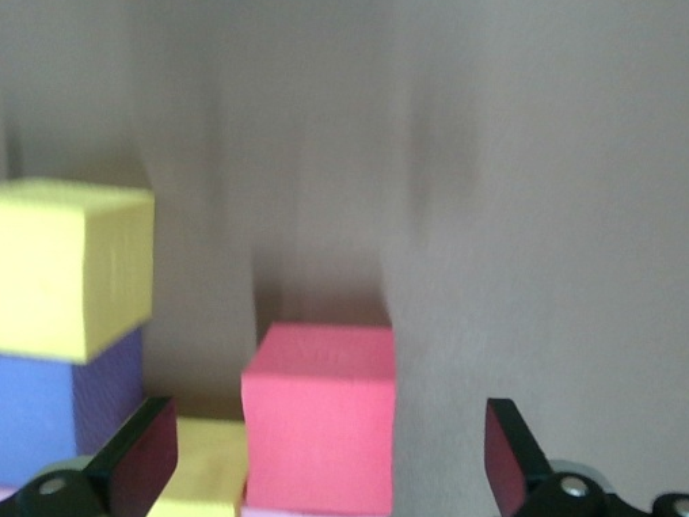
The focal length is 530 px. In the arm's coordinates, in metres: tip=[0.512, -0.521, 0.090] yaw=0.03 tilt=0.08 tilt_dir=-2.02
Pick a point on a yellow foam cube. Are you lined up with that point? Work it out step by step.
Yellow foam cube: at (44, 257)
Where the gripper would land: (340, 375)
Error right in the picture ≈ -0.113 m
Error up in the picture ≈ 0.048 m
Picture right, in the arm's axes = (cos(yaw), sin(yaw)) = (cos(0.03), sin(0.03)) = (1.000, 0.030)
Picture up, in the arm's axes = (-sin(yaw), cos(yaw)) = (-0.030, 1.000)
Move = error right * picture right + error up * picture up = -0.113 * (1.000, 0.030) + 0.048 * (-0.030, 1.000) = (-0.114, 0.045) m
Target = tip + move = (0.512, -0.521) + (-0.114, 0.045) = (0.398, -0.476) m
Length of the move = sqrt((-0.114)^2 + 0.045^2) = 0.123 m
Lined up (within 0.02 m)? 0.123 >= 0.02, so no
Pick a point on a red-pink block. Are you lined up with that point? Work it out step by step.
Red-pink block: at (319, 383)
Where the gripper would land: (340, 375)
Error right in the picture ≈ -0.007 m
Error up in the picture ≈ -0.001 m
Picture right, in the arm's axes = (cos(yaw), sin(yaw)) = (cos(0.03), sin(0.03)) = (1.000, 0.030)
Picture up, in the arm's axes = (-sin(yaw), cos(yaw)) = (-0.030, 1.000)
Move = error right * picture right + error up * picture up = -0.007 * (1.000, 0.030) + (-0.001) * (-0.030, 1.000) = (-0.007, -0.001) m
Target = tip + move = (0.512, -0.521) + (-0.007, -0.001) = (0.505, -0.522) m
Length of the move = sqrt((-0.007)^2 + (-0.001)^2) = 0.007 m
Lined up (within 0.02 m)? 0.007 < 0.02, so yes
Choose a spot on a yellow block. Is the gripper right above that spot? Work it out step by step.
Yellow block: at (194, 514)
Where the gripper would land: (340, 375)
Error right in the picture ≈ -0.061 m
Error up in the picture ≈ -0.060 m
Picture right, in the arm's axes = (cos(yaw), sin(yaw)) = (cos(0.03), sin(0.03)) = (1.000, 0.030)
Picture up, in the arm's axes = (-sin(yaw), cos(yaw)) = (-0.030, 1.000)
Move = error right * picture right + error up * picture up = -0.061 * (1.000, 0.030) + (-0.060) * (-0.030, 1.000) = (-0.059, -0.062) m
Target = tip + move = (0.512, -0.521) + (-0.059, -0.062) = (0.453, -0.583) m
Length of the move = sqrt((-0.059)^2 + (-0.062)^2) = 0.086 m
Lined up (within 0.02 m)? 0.086 >= 0.02, so no
